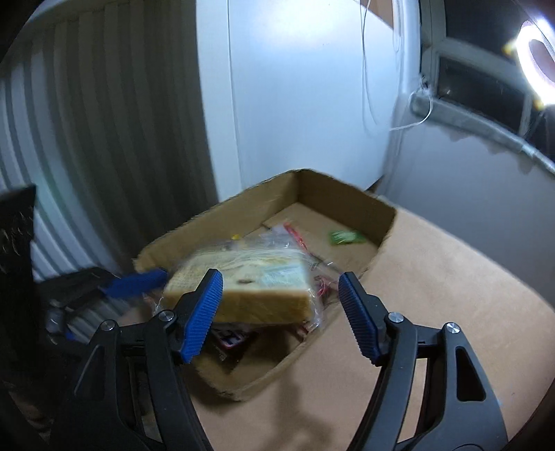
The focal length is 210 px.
Q1. distance from camera to the brown table at <451, 295>?
A1. 165 mm

Q2. distance from camera to the green packet at <347, 237>?
A2. 245 mm

Q3. distance from camera to the point at <275, 54>?
A3. 192 mm

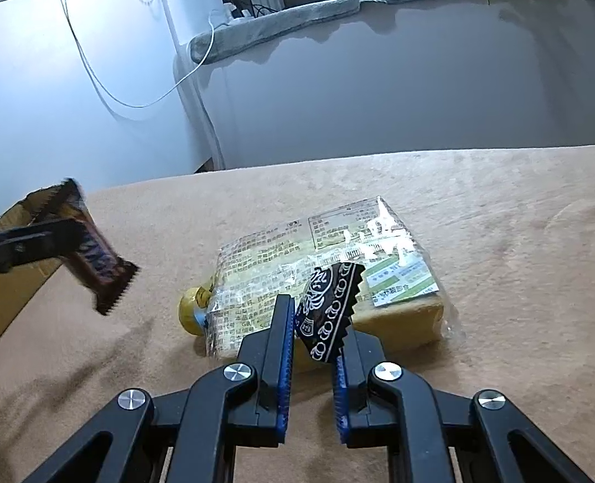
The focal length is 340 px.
Q4. distance from camera to the bagged bread at <272, 276>?
A4. 163 mm

Q5. distance from camera to the small black candy packet at <325, 312>?
A5. 99 mm

Q6. distance from camera to the point at <134, 125>?
A6. 618 mm

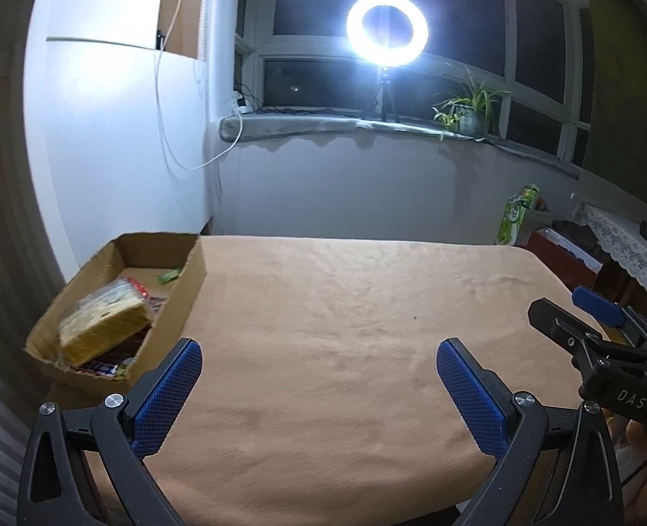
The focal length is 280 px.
Q7. distance from camera to the small green wrapper at <169, 276>?
A7. 368 mm

Q8. distance from camera to the point at <342, 328>?
A8. 323 mm

Q9. distance from camera to the table at <348, 343>?
A9. 302 mm

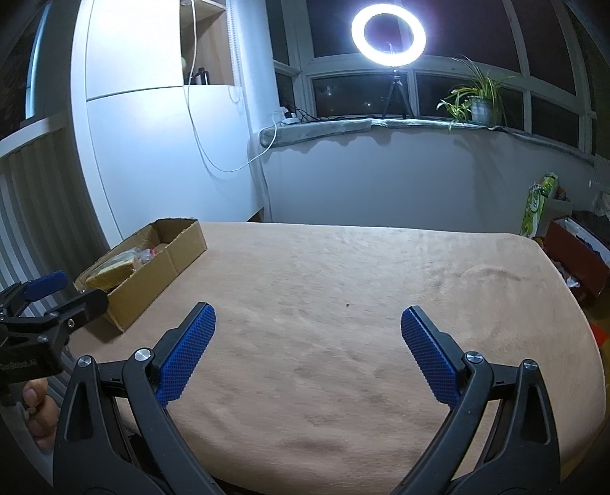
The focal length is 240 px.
Q10. distance from camera to the point at <236, 377>?
A10. 195 mm

Q11. distance from camera to the point at <272, 320>?
A11. 262 mm

Q12. distance from camera to the point at <488, 352>?
A12. 166 mm

